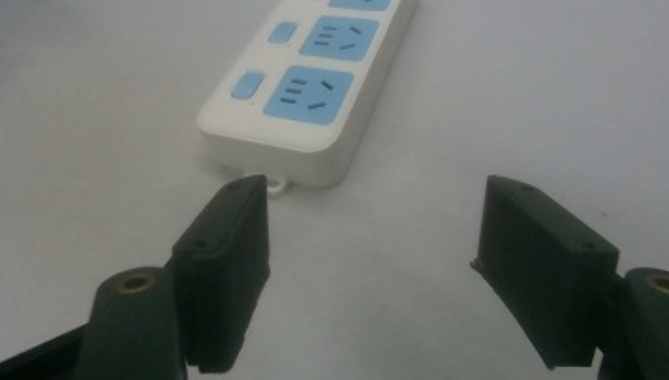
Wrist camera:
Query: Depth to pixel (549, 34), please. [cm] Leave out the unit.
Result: 23.2
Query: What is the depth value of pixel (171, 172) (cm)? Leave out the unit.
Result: 21.2
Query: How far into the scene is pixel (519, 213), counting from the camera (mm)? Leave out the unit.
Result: 83
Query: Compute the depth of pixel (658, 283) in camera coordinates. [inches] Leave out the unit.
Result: 2.6
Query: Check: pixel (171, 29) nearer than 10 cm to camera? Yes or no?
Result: no
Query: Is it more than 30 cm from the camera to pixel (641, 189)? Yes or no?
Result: no
